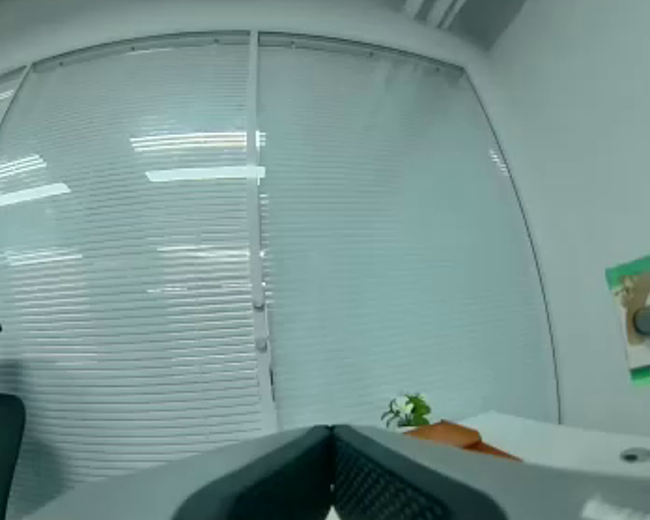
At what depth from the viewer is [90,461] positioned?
51.6 centimetres

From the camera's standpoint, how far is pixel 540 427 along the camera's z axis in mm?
575

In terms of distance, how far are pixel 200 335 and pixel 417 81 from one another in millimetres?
1290

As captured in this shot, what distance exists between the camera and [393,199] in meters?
0.903

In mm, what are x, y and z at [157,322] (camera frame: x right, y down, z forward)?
(-435, 160, 656)

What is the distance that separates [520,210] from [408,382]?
83.9cm

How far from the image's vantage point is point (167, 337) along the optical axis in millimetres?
651

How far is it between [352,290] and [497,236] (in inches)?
24.35

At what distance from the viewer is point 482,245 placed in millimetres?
937

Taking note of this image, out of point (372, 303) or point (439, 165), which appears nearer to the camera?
point (372, 303)

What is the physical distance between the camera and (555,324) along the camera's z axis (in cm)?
91.0

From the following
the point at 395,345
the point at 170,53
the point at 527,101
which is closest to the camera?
the point at 395,345

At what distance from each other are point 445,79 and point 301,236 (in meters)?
1.061

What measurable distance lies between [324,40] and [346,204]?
2.606 ft

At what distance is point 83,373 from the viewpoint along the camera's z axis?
575 millimetres

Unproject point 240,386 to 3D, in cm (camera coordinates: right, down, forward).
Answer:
(-21.6, 32.1, 65.8)

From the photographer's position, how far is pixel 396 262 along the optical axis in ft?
2.776

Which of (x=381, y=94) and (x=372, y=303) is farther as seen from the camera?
(x=381, y=94)

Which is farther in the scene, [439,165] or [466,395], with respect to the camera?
[439,165]

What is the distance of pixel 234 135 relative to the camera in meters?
0.841

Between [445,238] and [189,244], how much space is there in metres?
0.795

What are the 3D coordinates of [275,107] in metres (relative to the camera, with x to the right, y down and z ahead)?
(-0.168, -0.530, 0.909)

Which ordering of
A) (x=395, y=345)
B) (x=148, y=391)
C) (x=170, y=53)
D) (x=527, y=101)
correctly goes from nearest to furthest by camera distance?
(x=148, y=391) < (x=395, y=345) < (x=170, y=53) < (x=527, y=101)
